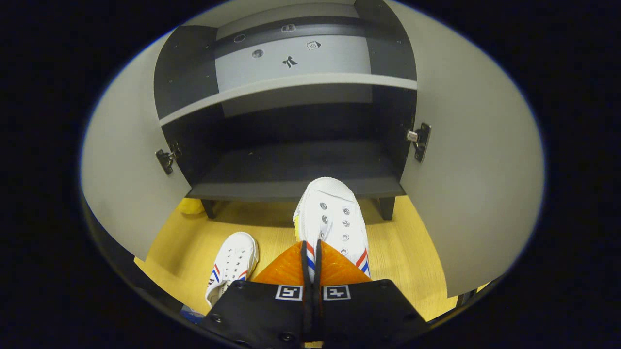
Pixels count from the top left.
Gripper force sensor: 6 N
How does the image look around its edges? The fisheye view fades to black around the edges.
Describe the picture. A fisheye view shows a gripper with orange fingers at a white sneaker, with another white shoe on a wooden floor by an open cabinet.
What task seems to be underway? The gripper seems to be moving a shoe into or out of the open cabinet.
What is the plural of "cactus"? Cacti or cactuses
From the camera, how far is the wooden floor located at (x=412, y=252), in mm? 232 mm
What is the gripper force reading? 6 N
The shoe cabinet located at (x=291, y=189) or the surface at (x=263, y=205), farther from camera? the surface at (x=263, y=205)
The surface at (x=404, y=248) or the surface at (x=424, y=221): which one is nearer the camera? the surface at (x=424, y=221)
